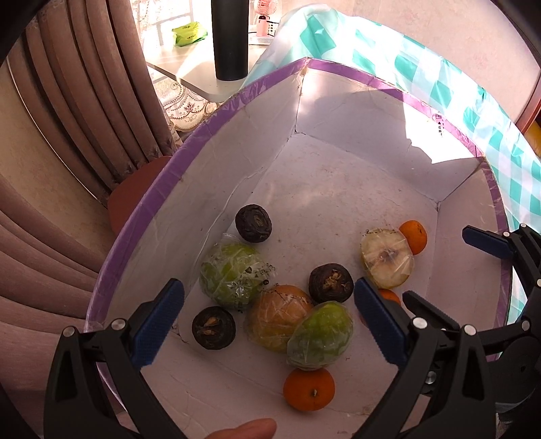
Tell me the depth offset from the surface at (266, 58) to the surface at (137, 84). Use cm. Roughly is fine. Reply in plain English.

My estimate is 26 cm.

What's the camera's distance to the surface at (142, 143), in cm? Roughly is fine. Reply in plain English.

Close to 57 cm.

Straight-line distance, the surface at (443, 154) to the surface at (192, 341), in cm? Roughly is fine. Reply in plain English.

The distance is about 35 cm.

Check which of the surface at (334, 84) and the surface at (192, 341) is farther from the camera. Reply in plain English.

The farther one is the surface at (334, 84).

Please estimate how far the surface at (137, 84) lies from the surface at (334, 84). Use cm. Roughly is fine. Reply in plain English.

Best guess: 58 cm.

At what distance from the camera does the surface at (443, 154) appear, in cm? Roughly is fine. Reply in plain English.

That's 18 cm.

